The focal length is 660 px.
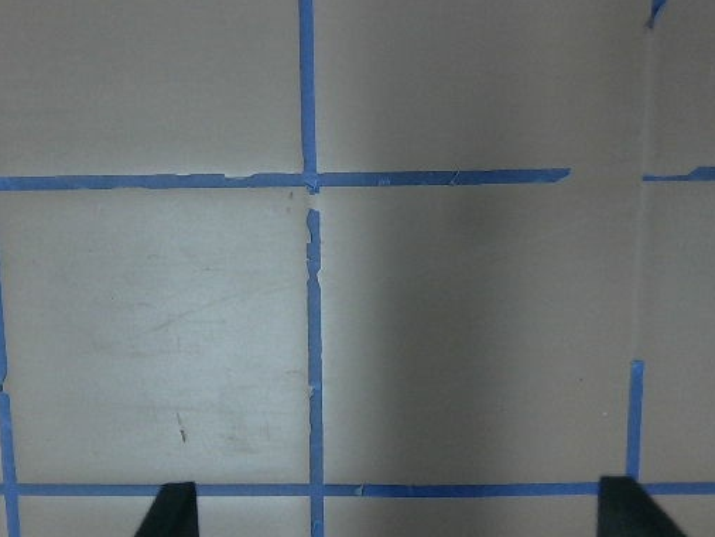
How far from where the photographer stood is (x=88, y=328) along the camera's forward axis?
0.491 metres

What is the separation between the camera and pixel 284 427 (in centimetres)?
50.2

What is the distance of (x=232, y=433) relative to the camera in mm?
503

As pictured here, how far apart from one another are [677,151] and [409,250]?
203 millimetres

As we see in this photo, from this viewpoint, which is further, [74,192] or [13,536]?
[13,536]

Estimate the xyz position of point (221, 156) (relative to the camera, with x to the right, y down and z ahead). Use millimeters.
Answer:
(-99, -81, 471)

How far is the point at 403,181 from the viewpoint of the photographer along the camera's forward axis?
1.555ft

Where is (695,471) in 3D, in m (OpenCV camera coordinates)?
(0.258, 0.155, 0.508)

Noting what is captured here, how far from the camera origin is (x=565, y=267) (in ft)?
1.586

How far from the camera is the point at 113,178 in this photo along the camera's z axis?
474 millimetres

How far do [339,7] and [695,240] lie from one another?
306 millimetres

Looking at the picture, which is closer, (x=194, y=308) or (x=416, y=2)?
(x=416, y=2)

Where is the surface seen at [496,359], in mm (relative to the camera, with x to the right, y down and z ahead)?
(104, 68, 494)

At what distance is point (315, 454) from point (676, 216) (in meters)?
0.319

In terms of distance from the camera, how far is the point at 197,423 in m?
0.502

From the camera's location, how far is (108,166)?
47.3cm

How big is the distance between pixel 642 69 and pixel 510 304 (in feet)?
0.620

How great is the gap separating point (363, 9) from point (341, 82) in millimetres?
52

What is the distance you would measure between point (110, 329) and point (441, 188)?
0.268 m

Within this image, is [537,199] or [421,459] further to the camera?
[421,459]

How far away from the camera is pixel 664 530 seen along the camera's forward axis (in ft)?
0.396
